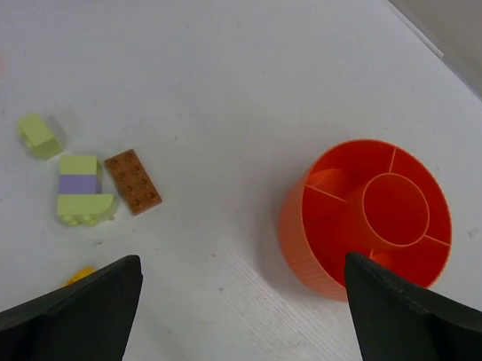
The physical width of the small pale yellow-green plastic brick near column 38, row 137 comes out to 2.4 cm.
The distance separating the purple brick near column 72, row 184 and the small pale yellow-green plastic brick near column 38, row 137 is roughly 5.5 cm.
